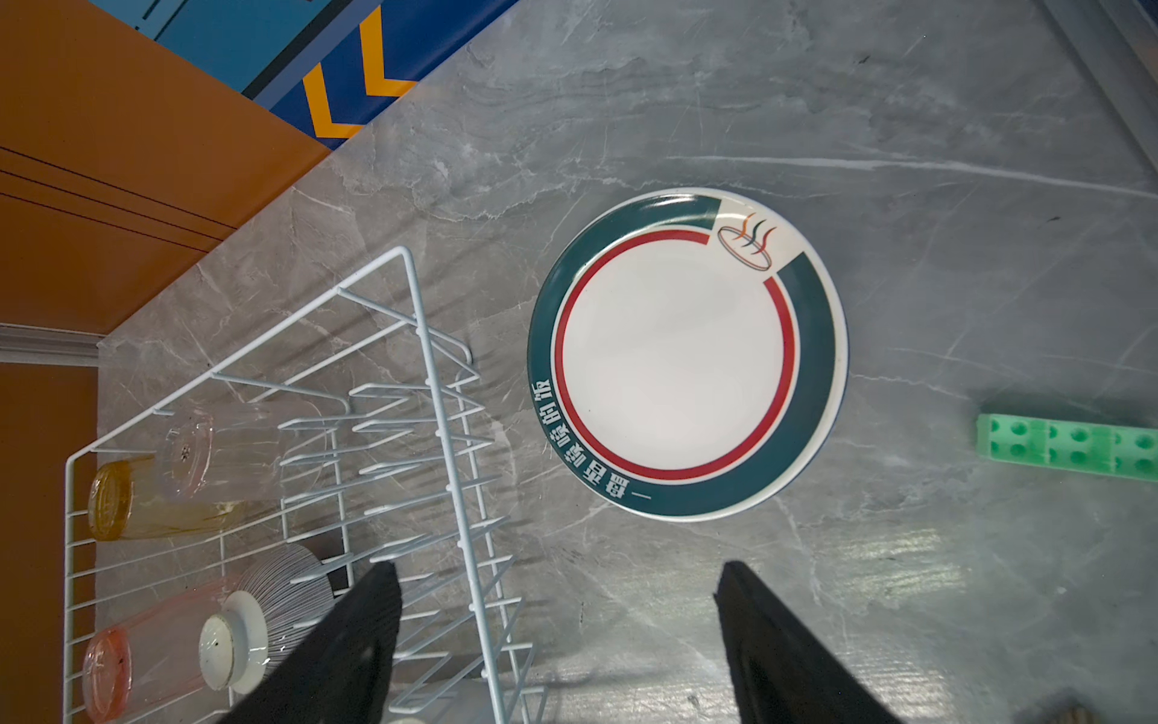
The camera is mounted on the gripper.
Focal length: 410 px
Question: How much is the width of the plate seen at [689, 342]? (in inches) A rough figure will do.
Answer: Approximately 7 inches

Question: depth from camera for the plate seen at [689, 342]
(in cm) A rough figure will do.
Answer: Approximately 25 centimeters

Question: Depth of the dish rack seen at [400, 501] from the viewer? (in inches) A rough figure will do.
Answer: Approximately 13 inches

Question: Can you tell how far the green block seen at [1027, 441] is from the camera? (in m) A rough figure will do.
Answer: Approximately 0.18 meters

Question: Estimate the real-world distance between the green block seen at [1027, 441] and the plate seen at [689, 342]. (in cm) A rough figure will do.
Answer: Approximately 15 centimeters

